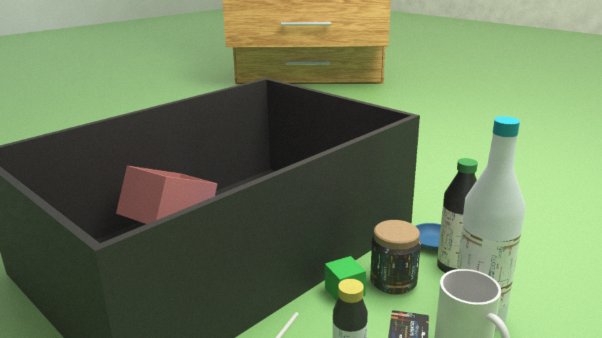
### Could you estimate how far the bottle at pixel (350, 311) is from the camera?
Approx. 64.3 centimetres.

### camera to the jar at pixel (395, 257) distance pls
Approx. 80.2 centimetres.

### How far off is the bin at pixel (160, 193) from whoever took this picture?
Approx. 90.6 centimetres.

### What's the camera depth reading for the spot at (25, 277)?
Approx. 81.4 centimetres.

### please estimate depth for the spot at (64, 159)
Approx. 90.9 centimetres.

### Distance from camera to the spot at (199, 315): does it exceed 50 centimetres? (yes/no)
Yes.

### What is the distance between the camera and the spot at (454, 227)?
Approx. 84.6 centimetres.

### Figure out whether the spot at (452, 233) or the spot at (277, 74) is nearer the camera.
The spot at (452, 233).

